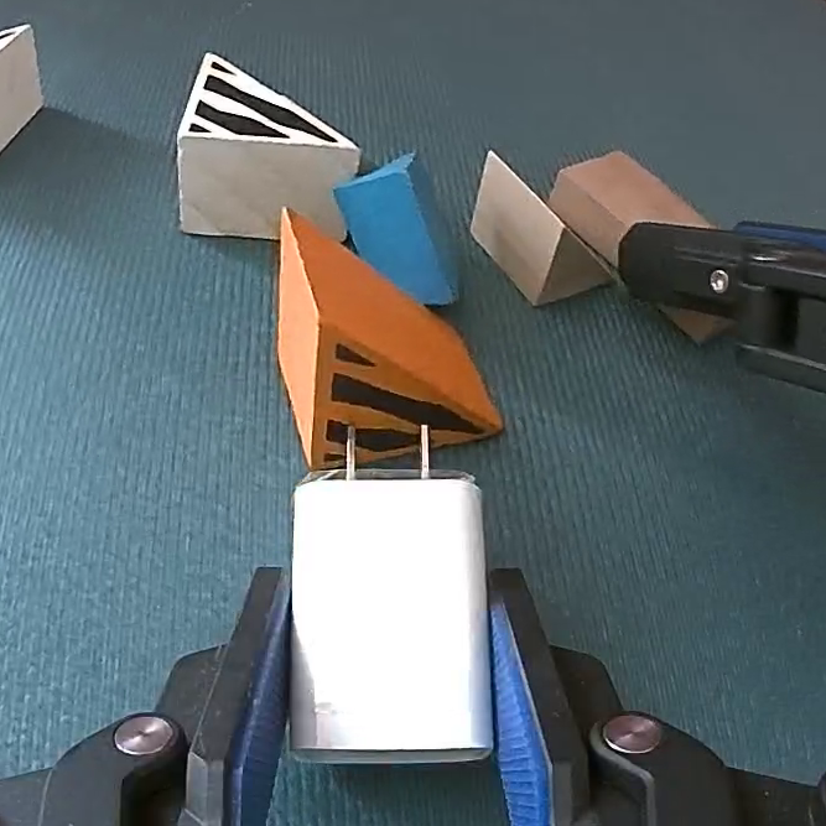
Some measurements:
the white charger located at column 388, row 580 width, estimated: 1.1 inches
